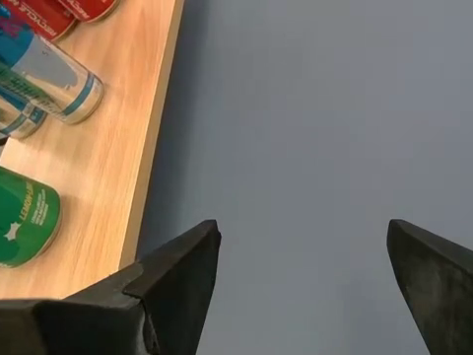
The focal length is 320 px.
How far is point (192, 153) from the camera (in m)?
0.283
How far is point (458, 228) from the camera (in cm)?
17.6
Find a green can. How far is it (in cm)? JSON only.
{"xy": [7, 205], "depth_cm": 21.2}
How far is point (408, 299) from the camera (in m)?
0.093
